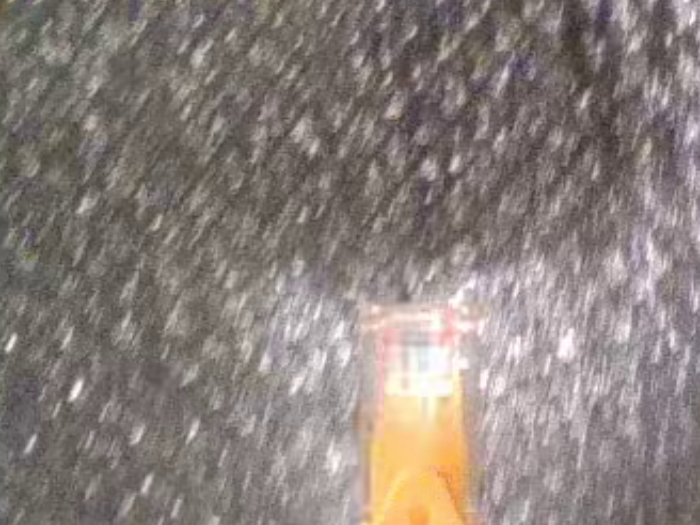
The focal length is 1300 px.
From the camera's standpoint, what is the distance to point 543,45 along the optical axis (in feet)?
0.927

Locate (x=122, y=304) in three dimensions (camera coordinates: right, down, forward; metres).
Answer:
(-0.051, 0.009, 0.297)

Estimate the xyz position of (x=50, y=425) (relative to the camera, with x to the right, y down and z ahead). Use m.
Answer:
(-0.069, 0.038, 0.304)

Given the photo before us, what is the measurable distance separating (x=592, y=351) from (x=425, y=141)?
0.062m

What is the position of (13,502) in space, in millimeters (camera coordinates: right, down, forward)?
(-78, 56, 308)

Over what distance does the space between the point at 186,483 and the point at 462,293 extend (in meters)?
0.079

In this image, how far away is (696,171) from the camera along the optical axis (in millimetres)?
288

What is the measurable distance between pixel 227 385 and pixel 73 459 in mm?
40

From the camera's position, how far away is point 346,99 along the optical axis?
0.939ft

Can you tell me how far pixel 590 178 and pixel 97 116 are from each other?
0.356 feet

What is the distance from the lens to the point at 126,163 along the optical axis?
290mm

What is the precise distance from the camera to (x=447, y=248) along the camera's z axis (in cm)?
29.3

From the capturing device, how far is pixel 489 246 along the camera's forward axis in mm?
293

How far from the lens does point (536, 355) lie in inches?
11.75

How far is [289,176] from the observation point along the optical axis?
0.290m

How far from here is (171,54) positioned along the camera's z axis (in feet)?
0.933

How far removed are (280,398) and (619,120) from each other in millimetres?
99

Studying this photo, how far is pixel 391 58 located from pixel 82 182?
2.87 inches
